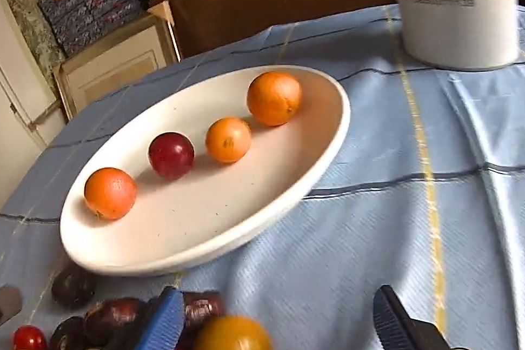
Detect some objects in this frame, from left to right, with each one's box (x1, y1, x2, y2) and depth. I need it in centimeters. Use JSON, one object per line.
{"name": "dark brown date", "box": [51, 262, 97, 309], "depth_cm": 20.5}
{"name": "white oval plate", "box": [60, 65, 350, 275], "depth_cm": 23.5}
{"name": "orange fruit", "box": [84, 167, 137, 220], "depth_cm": 23.1}
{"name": "dark brown date", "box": [84, 298, 145, 347], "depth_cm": 14.5}
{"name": "red cherry tomato", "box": [148, 132, 195, 181], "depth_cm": 25.3}
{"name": "dark brown date", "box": [183, 291, 224, 333], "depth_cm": 15.0}
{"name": "orange fruit", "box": [205, 117, 252, 164], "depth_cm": 23.7}
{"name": "orange fruit", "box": [247, 71, 302, 127], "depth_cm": 25.7}

